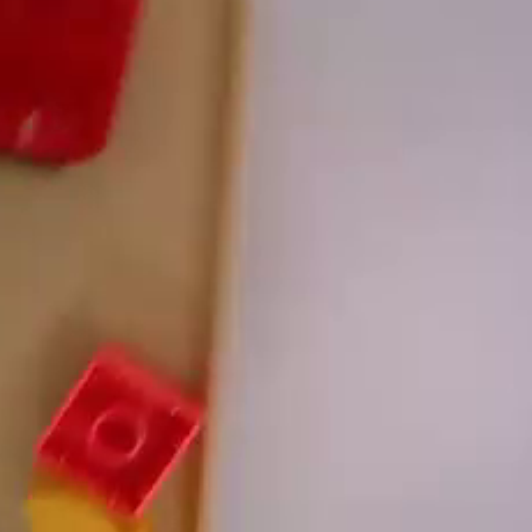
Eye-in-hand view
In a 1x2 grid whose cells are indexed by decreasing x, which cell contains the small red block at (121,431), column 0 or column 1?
column 1
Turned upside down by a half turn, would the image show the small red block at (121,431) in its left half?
no
